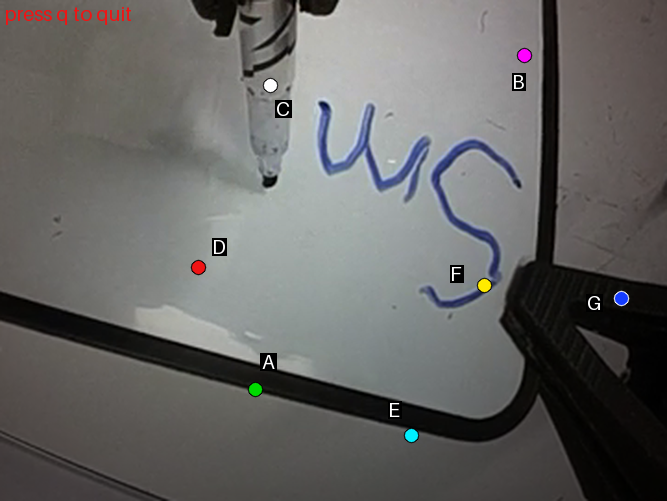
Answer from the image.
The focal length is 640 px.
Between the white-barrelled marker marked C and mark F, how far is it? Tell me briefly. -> Roughly 8.0 centimetres.
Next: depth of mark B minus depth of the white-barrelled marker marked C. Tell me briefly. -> Just about 7.7 centimetres.
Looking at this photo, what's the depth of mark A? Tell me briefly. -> Roughly 13.7 centimetres.
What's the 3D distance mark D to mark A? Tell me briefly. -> That's roughly 3.0 centimetres.
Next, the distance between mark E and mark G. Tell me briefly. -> Estimated: 33.4 centimetres.
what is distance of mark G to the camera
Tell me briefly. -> Its depth is about 16.3 centimetres.
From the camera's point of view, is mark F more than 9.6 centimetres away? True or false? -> true
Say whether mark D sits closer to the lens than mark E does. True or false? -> true
